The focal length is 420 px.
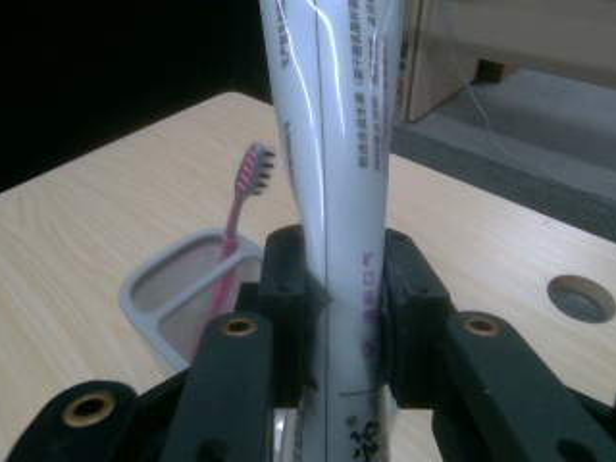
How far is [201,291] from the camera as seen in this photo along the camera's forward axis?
0.22 metres

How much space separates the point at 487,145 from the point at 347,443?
5.900 feet

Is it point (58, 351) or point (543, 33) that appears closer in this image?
point (58, 351)

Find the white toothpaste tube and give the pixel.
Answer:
(332, 174)

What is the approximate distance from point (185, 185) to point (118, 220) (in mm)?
84

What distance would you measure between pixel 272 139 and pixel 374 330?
485mm

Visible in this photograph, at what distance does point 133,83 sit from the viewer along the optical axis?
2.111 feet

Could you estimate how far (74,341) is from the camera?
13.03 inches

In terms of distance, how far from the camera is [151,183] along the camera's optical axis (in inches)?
19.06

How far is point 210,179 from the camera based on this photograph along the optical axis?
0.49 m

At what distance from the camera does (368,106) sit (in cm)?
8.3

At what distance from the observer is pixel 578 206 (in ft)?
4.63

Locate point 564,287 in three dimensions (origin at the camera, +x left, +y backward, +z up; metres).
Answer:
(-0.221, -0.365, -0.049)

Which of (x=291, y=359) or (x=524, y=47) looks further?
(x=524, y=47)

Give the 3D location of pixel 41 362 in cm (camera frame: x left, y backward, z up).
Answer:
(20.7, -31.7, -10.3)

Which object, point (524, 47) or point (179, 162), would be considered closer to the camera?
point (179, 162)

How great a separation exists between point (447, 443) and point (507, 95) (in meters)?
2.22

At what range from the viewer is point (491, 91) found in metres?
2.02
